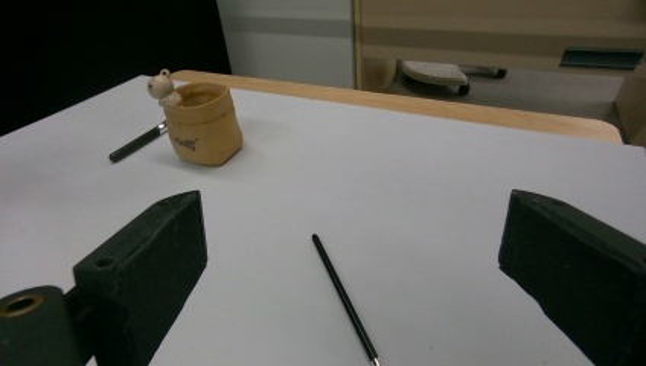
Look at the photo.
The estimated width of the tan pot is 0.080 metres.
